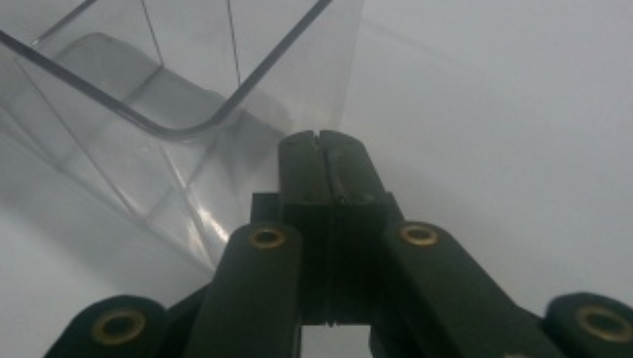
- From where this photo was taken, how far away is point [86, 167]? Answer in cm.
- Roughly 13.7cm.
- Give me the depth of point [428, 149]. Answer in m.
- Roughly 0.169m.
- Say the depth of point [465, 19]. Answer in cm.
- Roughly 20.6cm.
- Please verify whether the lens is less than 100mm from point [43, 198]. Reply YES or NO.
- NO.
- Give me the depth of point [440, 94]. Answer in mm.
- Roughly 183mm.
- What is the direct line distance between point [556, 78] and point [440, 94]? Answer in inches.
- Roughly 2.0in.
